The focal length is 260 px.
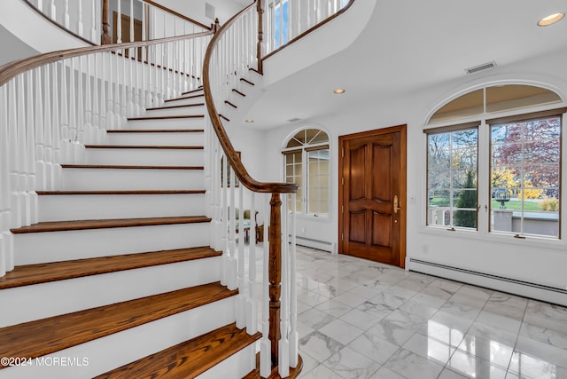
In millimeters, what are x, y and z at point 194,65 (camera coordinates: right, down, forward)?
(-1271, -1770, 3676)

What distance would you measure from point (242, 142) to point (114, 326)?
16.2 feet

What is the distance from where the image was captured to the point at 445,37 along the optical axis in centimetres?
223

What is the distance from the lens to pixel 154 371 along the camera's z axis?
1.10 metres

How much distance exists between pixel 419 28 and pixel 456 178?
2.01 metres

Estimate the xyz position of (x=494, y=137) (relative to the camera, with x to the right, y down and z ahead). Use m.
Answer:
(2.48, -0.61, 3.02)

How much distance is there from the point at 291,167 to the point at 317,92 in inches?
87.7

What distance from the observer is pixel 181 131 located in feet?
7.88

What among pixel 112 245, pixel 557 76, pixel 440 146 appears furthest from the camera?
pixel 440 146

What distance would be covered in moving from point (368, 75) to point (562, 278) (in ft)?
9.43

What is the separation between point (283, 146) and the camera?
561 centimetres

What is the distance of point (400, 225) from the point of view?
147 inches

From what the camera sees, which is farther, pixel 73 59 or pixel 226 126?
pixel 226 126

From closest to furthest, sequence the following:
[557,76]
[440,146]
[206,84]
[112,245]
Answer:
[112,245] < [206,84] < [557,76] < [440,146]

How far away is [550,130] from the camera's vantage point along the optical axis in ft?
8.86

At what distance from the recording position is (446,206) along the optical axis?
11.1 feet

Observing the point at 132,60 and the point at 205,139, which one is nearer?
the point at 205,139

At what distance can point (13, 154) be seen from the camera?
1323 mm

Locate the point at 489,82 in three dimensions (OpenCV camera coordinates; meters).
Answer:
(2.38, -1.23, 2.98)

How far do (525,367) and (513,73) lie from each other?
2839 millimetres

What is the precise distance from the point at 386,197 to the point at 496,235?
1.36 m

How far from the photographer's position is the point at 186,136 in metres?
2.41

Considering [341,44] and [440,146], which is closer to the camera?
[341,44]
